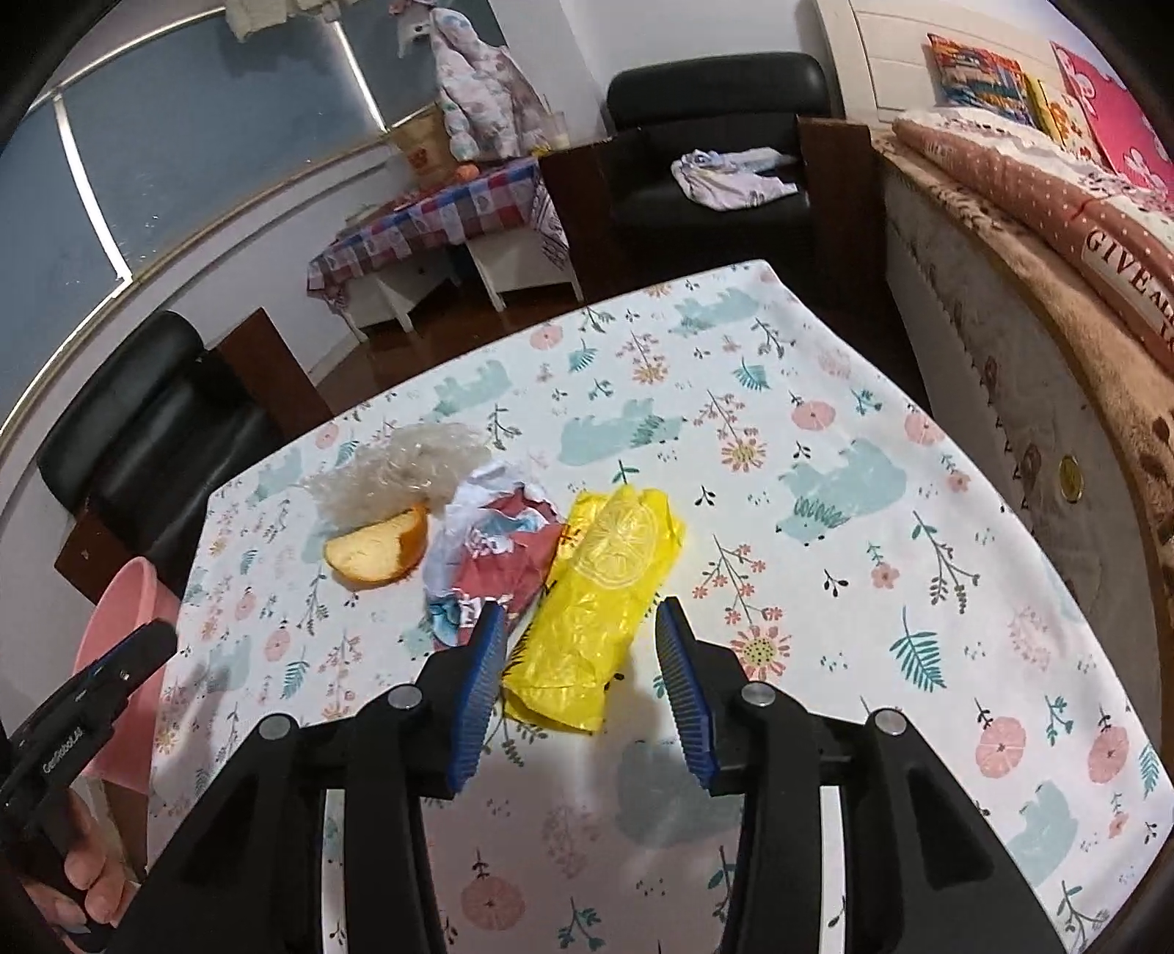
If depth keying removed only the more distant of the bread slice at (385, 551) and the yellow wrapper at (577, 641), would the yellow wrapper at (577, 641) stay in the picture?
Yes.
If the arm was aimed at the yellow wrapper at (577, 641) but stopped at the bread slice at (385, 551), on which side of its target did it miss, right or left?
Left.
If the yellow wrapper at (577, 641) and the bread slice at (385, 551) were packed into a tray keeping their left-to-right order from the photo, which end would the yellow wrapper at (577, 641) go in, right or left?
Right.
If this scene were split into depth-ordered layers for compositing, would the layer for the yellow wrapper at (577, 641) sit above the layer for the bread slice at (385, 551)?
Yes.
